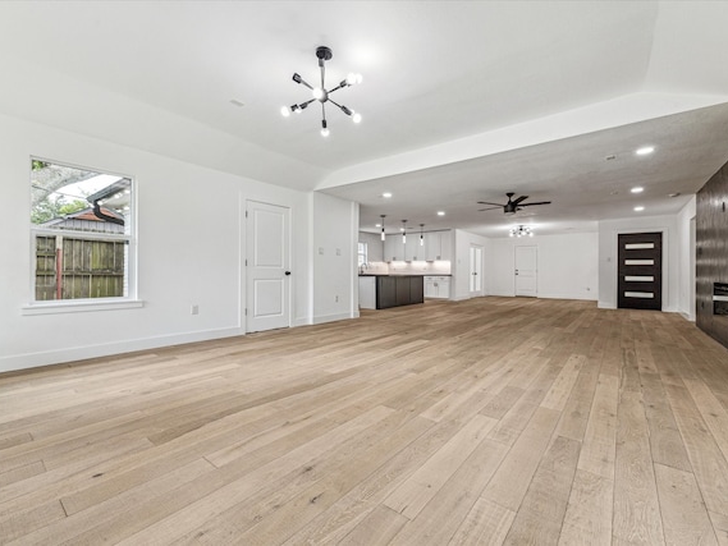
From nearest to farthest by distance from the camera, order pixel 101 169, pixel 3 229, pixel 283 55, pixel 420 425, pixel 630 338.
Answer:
pixel 420 425 → pixel 283 55 → pixel 3 229 → pixel 101 169 → pixel 630 338

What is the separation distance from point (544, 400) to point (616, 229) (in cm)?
864

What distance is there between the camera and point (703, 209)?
517cm

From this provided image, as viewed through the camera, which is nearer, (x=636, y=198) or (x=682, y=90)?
(x=682, y=90)

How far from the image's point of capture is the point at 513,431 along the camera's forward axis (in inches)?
76.6

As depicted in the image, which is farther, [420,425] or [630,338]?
[630,338]

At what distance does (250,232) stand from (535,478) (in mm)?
4920

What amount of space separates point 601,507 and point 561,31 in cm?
289

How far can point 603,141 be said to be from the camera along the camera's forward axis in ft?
11.6

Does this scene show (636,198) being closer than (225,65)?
No

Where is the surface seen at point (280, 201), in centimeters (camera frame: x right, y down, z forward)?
(-144, -125, 575)

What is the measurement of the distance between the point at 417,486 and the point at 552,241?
12.4 metres

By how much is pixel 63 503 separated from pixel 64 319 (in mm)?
3004

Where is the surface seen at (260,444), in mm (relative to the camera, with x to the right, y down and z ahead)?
(-580, 965, 1857)

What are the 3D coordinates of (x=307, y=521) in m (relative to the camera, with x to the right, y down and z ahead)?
(-0.21, 0.96, 1.27)

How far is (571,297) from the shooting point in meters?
11.3

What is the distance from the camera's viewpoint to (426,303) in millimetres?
9900

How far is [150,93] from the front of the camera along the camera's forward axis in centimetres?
327

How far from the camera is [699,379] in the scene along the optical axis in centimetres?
287

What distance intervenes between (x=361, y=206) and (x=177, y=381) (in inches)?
218

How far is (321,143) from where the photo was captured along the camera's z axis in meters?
4.44

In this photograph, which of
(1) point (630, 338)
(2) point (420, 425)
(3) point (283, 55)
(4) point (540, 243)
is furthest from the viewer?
(4) point (540, 243)

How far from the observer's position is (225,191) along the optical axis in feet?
16.3
